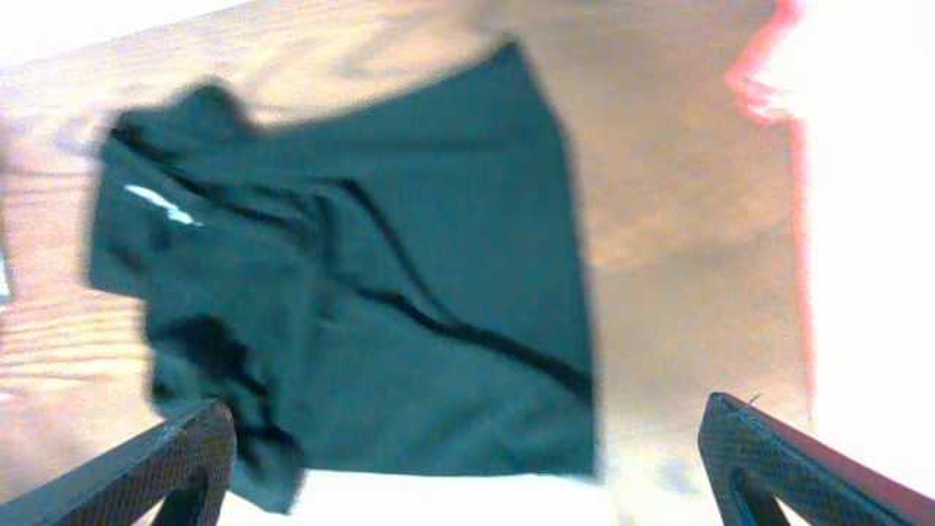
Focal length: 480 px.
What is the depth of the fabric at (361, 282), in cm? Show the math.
Actual span ≈ 43.0 cm
Opposite edges: (146, 310), (578, 254)
Span in pixels = sqrt((578 - 146)^2 + (310 - 254)^2) = 436 px
Distance = focal length * actual span / span in pixels = 480 * 43.0 / 436 = 47.3 cm
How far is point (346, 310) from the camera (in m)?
0.457
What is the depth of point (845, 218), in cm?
42.2
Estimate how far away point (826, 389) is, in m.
0.416
